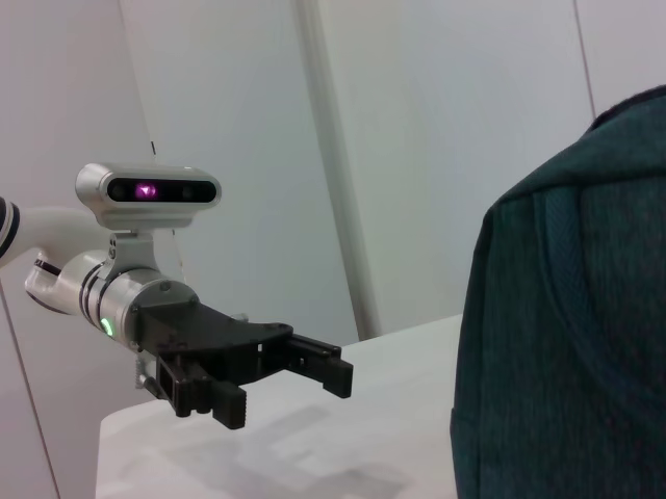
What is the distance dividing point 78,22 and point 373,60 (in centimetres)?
63.5

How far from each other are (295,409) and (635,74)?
446 millimetres

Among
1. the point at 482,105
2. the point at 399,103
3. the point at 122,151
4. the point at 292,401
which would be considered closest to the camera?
the point at 292,401

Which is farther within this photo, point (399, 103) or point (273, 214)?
point (273, 214)

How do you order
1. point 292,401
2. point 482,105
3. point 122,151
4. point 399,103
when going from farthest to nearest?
point 122,151, point 399,103, point 482,105, point 292,401

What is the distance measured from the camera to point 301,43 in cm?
133.2

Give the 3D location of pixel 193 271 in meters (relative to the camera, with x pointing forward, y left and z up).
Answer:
(1.330, 0.310, -0.043)

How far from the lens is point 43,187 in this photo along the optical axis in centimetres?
129.4

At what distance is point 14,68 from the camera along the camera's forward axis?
126.8cm

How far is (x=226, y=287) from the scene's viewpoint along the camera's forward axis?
1.345 m

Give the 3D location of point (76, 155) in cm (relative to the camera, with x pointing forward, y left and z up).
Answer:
(130.2, 54.0, 19.7)

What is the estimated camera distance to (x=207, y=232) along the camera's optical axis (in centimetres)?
132.9

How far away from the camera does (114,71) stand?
130.6 cm

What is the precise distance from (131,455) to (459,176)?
1.904 ft

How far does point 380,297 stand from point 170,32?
696 mm

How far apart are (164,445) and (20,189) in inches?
36.48

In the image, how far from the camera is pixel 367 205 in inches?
48.49

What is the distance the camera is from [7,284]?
1.294 metres

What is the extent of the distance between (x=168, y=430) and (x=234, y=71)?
908 millimetres

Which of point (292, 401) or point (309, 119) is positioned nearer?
point (292, 401)

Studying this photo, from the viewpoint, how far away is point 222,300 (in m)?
1.346

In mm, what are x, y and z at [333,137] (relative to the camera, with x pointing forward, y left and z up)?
(1316, 14, 238)

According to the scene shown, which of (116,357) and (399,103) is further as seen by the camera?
(116,357)
